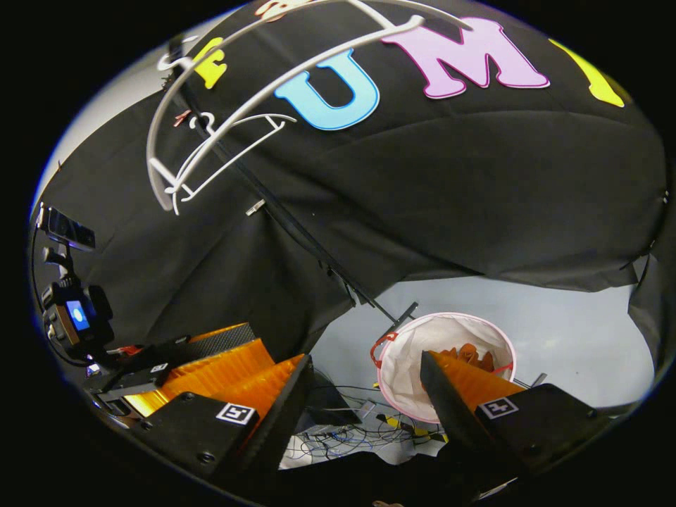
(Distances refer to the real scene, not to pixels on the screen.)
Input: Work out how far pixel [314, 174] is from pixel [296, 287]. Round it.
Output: 30 inches
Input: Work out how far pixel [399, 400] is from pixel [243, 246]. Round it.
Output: 39 inches
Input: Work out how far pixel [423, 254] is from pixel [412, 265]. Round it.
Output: 6 inches
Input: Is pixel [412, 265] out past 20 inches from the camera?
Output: yes
